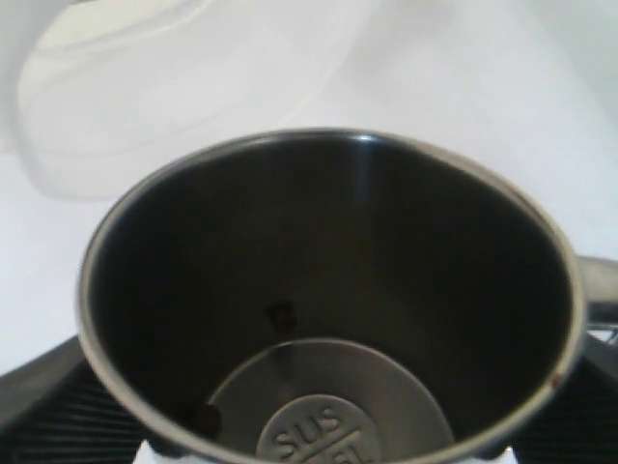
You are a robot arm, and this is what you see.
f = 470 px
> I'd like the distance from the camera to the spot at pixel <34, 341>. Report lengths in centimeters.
31.3 centimeters
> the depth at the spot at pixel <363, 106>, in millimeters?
309 millimeters
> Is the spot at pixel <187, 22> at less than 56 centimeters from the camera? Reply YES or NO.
YES
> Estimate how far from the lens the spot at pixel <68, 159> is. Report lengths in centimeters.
33.1 centimeters
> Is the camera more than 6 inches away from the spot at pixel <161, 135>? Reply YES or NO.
YES
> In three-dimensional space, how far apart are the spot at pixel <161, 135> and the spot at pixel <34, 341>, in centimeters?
15.8 centimeters
